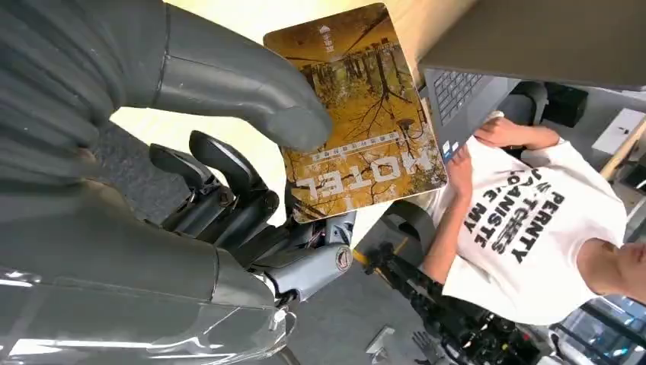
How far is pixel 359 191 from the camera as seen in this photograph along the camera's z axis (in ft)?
0.426

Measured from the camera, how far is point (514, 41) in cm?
37.0

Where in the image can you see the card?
(357, 115)

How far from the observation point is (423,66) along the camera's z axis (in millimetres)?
434

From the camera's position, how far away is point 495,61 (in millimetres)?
365
